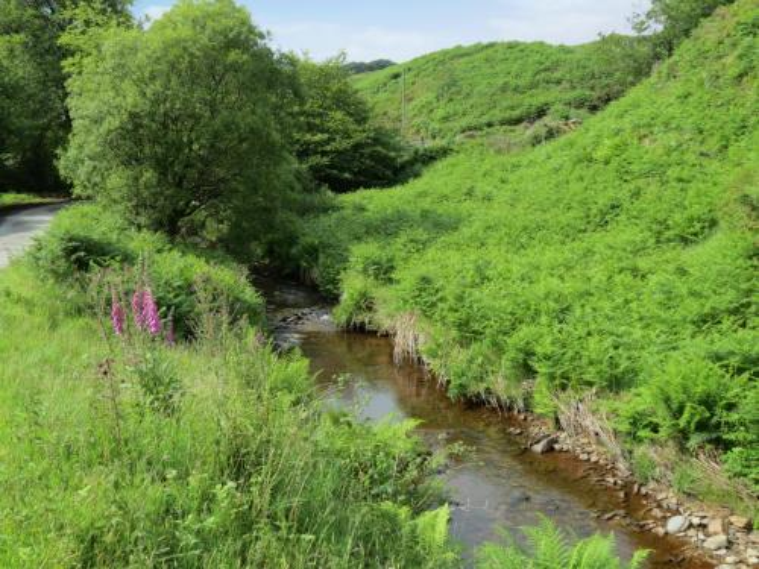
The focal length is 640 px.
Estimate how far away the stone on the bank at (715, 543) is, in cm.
696.5
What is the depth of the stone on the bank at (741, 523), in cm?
707.4
